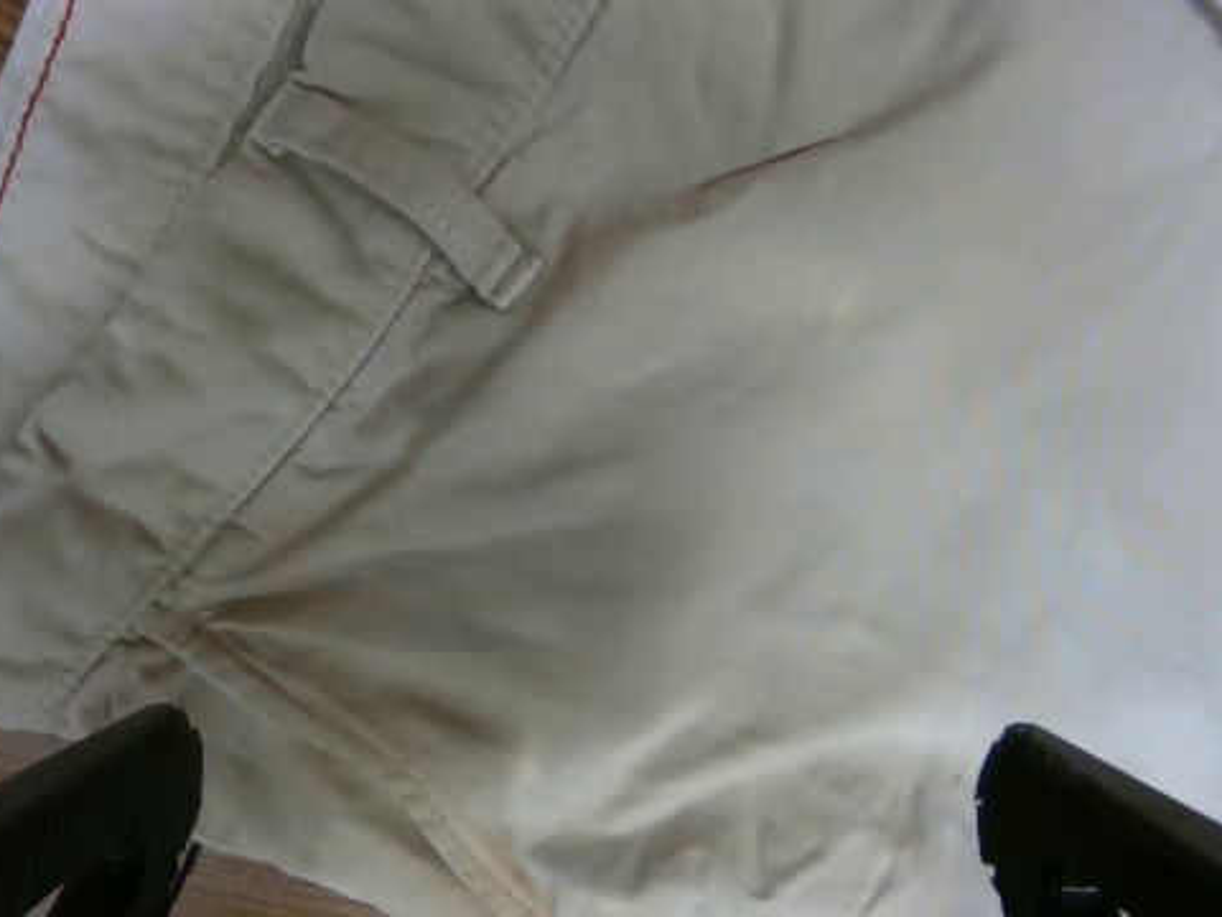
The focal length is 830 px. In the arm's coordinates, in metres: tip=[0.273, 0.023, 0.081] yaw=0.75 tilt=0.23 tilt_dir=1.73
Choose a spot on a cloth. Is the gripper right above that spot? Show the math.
Cloth: at (625, 406)
Where the gripper would land: (539, 504)
Offset right in the picture: about 0.019 m
Offset up in the picture: about 0.022 m
Picture right, in the arm's axes = (cos(yaw), sin(yaw)) = (cos(0.75), sin(0.75)) = (0.732, 0.682)
Picture up, in the arm's axes = (-sin(yaw), cos(yaw)) = (-0.682, 0.732)
Move = offset right * picture right + offset up * picture up = 0.019 * (0.732, 0.682) + 0.022 * (-0.682, 0.732) = (-0.001, 0.029) m
New position = tip + move = (0.273, 0.023) + (-0.001, 0.029) = (0.272, 0.052) m
Distance to move = sqrt((-0.001)^2 + 0.029^2) = 0.029 m
Lined up (within 0.02 m)? 0.029 >= 0.02, so no
